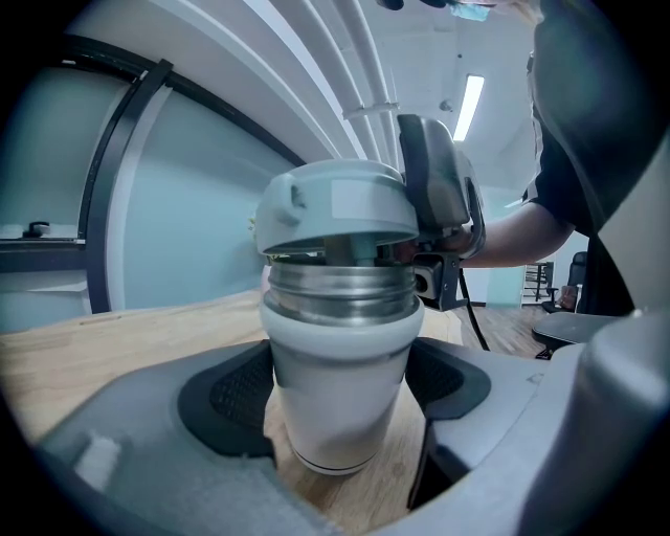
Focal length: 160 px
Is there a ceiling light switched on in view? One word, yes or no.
Yes

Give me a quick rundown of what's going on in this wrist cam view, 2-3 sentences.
A gripper with black textured pads is holding a white tumbler with a bare metal rim over a light wood table. Its pale lid is off the threads and tilted just above the opening, next to a second gray device near a person's arm. Behind are frosted panels with dark frames, white ceiling pipes and an office area with chairs.

At what distance from the camera does point x=214, y=292 appear?
76.6 centimeters

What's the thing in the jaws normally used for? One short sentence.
It's used for carrying and drinking beverages.

